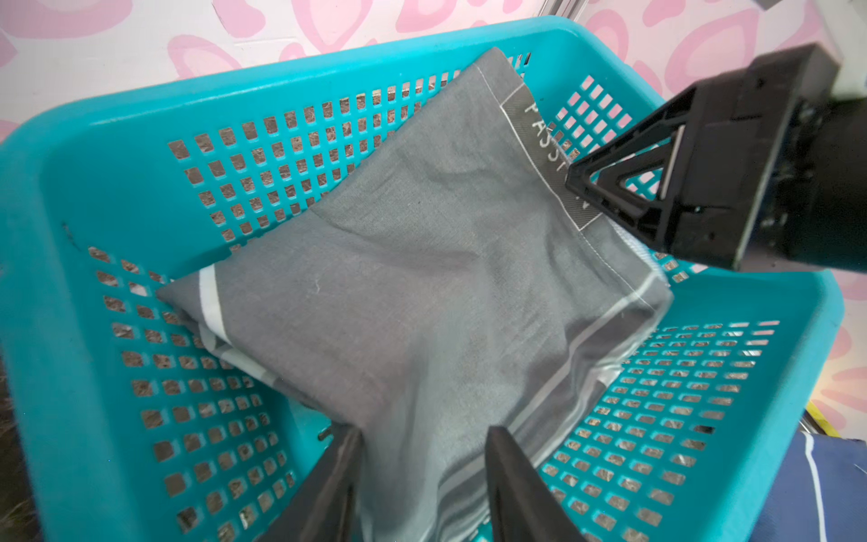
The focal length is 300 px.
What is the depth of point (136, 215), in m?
0.14
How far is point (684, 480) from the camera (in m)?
0.13
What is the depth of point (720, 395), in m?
0.15
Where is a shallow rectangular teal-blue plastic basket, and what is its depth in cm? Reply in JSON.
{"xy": [69, 196], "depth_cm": 11.5}
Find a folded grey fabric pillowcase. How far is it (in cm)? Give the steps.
Position in the image: (422, 281)
Edge pixels: (338, 185), (542, 463)
Apparent size = √((542 - 338)² + (463 - 185)²) = 345 px
Physical size ≈ 19.9 cm
Depth = focal length × physical size / apparent size = 300 × 19.9 / 345 = 17.3 cm
